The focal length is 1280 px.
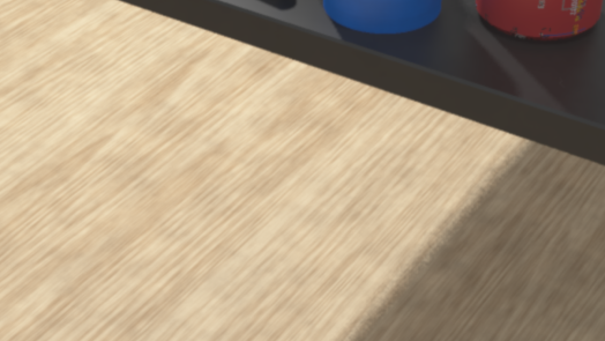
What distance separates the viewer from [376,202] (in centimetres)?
181.4

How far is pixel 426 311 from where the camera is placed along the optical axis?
5.361ft

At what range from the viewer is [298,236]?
1.75m

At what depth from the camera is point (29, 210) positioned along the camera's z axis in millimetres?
1791

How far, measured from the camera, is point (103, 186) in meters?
1.84

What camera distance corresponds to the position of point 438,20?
0.92m

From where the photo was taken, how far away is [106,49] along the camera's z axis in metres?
2.15

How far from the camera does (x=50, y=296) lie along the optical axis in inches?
64.89

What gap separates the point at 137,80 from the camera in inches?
81.48
